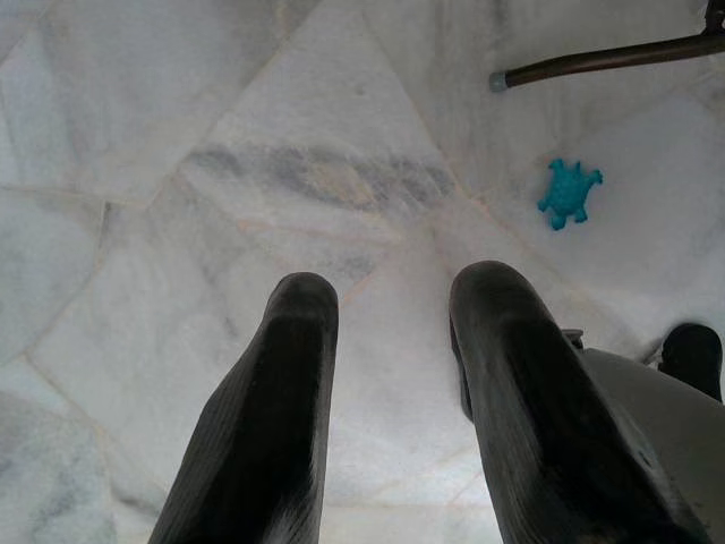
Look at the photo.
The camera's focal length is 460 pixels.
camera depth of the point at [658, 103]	0.61 m
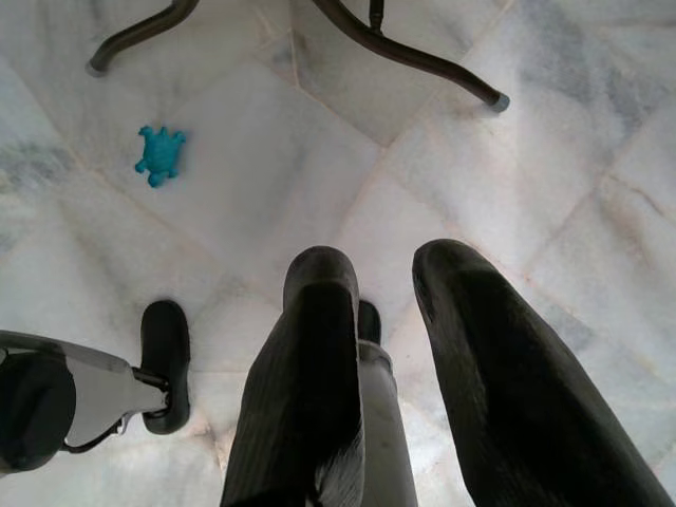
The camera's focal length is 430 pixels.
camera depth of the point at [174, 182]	0.66 m
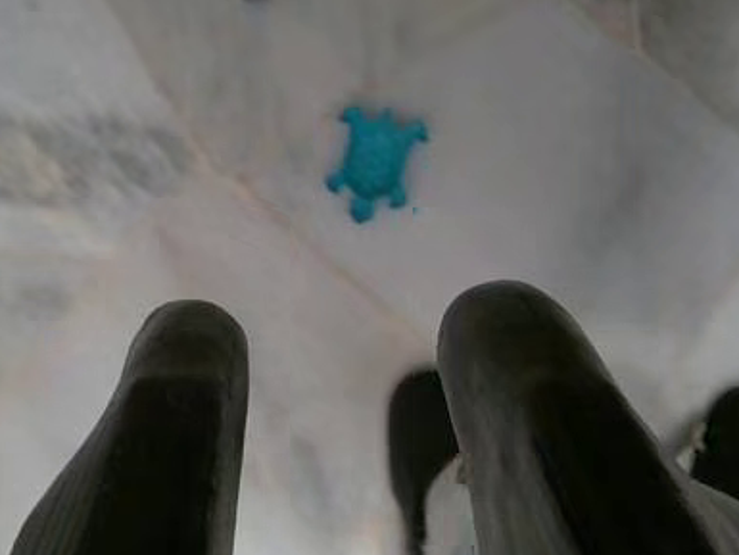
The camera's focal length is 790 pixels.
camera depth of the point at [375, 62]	0.65 m
